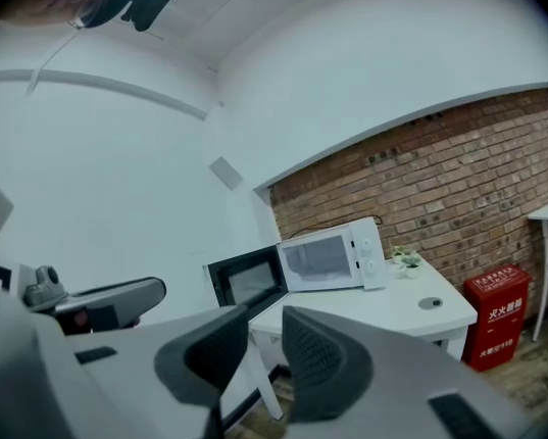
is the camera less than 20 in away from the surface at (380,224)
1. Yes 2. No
2.

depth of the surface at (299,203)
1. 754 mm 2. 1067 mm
2.

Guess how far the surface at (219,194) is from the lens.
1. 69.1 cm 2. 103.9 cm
2.

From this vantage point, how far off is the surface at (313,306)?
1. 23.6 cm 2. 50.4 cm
2.

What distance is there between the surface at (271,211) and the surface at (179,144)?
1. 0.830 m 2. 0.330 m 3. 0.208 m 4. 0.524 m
1.

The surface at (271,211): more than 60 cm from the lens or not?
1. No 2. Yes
2.

